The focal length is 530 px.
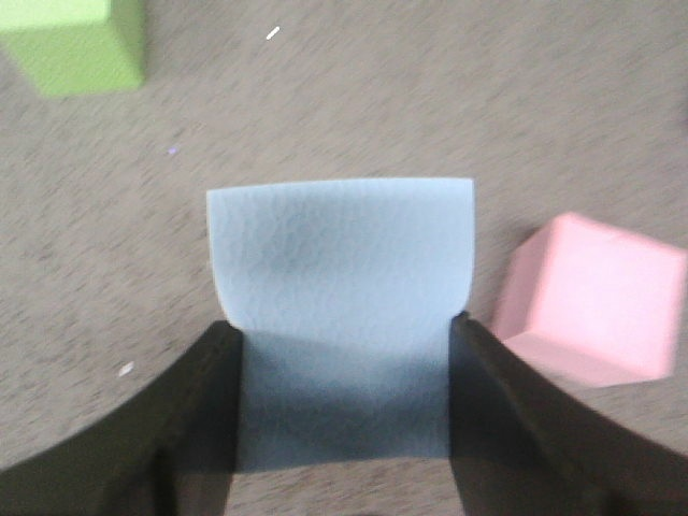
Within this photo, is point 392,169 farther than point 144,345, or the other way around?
point 392,169

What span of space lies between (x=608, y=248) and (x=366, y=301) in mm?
185

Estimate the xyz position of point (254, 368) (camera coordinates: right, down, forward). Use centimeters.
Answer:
(-1.9, 2.8, 11.1)

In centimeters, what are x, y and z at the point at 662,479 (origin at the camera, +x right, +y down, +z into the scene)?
(3.7, 2.9, 6.2)

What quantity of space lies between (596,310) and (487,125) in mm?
147

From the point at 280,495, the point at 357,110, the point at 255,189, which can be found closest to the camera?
the point at 255,189

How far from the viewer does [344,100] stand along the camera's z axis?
0.345 m

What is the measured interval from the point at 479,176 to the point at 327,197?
0.778 feet

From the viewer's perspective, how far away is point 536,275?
25.4 cm

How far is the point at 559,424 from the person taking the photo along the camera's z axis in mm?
75

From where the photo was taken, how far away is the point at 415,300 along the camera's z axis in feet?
0.371

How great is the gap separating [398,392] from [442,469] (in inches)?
7.32

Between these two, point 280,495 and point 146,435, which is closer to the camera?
point 146,435

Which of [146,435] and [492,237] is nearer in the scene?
[146,435]

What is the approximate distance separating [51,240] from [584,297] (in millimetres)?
287

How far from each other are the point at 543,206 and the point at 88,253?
27.1cm

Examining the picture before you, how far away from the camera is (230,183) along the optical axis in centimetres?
32.3

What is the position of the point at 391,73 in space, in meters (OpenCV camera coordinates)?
(0.031, -0.107, 0.353)

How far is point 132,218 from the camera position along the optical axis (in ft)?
1.025

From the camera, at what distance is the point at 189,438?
79 millimetres

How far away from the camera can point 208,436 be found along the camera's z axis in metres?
0.089

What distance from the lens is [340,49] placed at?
0.358 meters

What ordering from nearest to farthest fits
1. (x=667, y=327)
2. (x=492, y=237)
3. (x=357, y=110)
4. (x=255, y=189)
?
1. (x=255, y=189)
2. (x=667, y=327)
3. (x=492, y=237)
4. (x=357, y=110)
